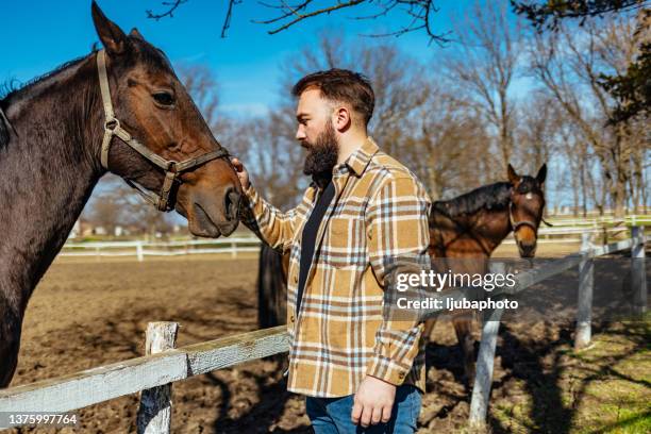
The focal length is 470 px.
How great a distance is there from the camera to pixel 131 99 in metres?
2.22

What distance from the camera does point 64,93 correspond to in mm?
2217

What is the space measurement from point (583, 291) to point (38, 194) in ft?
21.5

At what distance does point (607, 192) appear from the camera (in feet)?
105

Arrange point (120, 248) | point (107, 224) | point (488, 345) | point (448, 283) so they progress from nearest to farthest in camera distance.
point (488, 345), point (448, 283), point (120, 248), point (107, 224)

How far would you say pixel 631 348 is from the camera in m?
6.07

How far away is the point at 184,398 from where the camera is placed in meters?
4.83

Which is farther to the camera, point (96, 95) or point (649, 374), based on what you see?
point (649, 374)

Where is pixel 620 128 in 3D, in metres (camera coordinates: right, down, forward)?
(12.44, -3.74, 19.94)

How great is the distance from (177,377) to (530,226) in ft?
16.8

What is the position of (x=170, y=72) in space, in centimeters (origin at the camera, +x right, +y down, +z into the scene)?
(-76, -70, 231)

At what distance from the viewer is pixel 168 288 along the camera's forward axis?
467 inches

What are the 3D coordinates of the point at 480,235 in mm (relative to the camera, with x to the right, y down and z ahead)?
(1961, 236, 5996)

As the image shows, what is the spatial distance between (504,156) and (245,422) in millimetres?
24463

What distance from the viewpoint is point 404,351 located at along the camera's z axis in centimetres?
152

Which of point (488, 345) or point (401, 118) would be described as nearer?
point (488, 345)

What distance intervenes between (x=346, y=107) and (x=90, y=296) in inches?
426

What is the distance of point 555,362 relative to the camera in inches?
228

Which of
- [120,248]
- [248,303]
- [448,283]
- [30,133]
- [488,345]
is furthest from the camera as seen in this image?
[120,248]

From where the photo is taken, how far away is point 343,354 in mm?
1647

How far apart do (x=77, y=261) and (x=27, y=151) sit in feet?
73.2

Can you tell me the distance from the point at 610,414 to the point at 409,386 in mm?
3443

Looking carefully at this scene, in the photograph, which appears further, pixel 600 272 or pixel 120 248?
pixel 120 248
